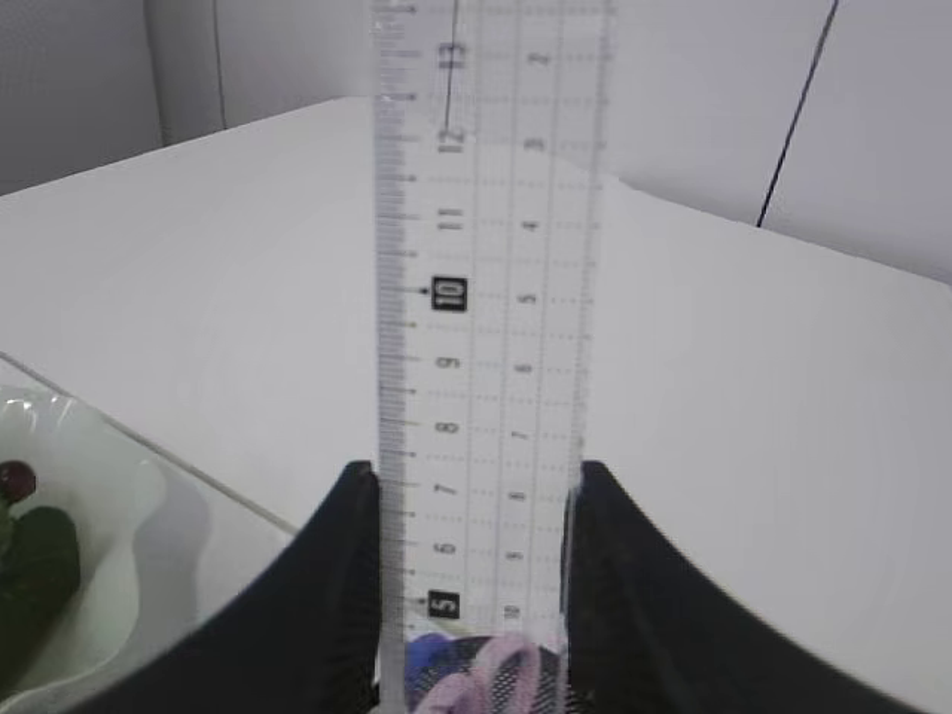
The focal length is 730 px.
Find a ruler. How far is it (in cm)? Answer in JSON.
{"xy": [494, 85], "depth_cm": 10.1}
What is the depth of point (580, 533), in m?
0.100
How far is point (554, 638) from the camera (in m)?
0.124
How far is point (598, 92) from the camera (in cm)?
10.1
